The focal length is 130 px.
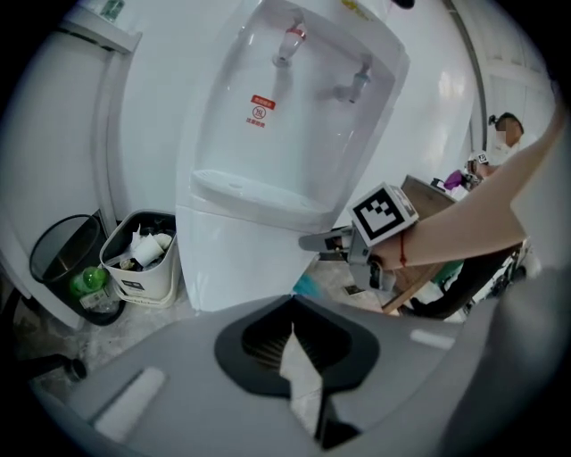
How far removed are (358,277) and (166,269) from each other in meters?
0.43

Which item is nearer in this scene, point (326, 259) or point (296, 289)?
point (296, 289)

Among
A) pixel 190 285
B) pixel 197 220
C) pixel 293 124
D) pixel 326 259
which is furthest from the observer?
pixel 326 259

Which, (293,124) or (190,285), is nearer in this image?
(293,124)

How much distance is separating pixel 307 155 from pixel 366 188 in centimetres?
54.6

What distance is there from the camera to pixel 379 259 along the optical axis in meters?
0.18

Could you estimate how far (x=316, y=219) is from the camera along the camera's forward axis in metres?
0.24

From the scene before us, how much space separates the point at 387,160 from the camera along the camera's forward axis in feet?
1.73

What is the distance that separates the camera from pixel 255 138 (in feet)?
0.58

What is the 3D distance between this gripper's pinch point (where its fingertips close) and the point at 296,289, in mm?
494

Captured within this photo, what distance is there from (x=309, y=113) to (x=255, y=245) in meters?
0.25

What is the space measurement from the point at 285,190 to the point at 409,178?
840 millimetres

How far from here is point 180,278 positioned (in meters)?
0.42

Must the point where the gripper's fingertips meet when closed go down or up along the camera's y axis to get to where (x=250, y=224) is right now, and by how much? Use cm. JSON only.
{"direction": "up", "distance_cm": 6.0}

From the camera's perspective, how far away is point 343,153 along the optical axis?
0.21 metres

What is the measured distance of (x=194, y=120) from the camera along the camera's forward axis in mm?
122

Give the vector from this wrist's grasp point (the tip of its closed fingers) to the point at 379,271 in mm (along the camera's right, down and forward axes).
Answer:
(136, 14, 70)

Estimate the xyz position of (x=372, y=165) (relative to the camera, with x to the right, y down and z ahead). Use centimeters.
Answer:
(39.8, -29.4, 53.3)

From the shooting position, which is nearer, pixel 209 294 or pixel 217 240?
pixel 217 240

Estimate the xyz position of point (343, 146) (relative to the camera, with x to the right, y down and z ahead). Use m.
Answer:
(0.100, -0.144, 0.205)

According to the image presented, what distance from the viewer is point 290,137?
0.611 feet

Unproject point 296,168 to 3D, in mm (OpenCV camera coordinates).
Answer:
(16, -102, 216)

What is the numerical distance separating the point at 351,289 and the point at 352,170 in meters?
0.76

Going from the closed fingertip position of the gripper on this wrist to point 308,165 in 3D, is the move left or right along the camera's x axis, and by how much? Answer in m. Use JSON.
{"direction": "right", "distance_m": 0.028}

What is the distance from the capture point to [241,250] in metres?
0.26

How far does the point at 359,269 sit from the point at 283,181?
0.19m

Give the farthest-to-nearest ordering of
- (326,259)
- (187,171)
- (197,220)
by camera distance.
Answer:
(326,259), (197,220), (187,171)
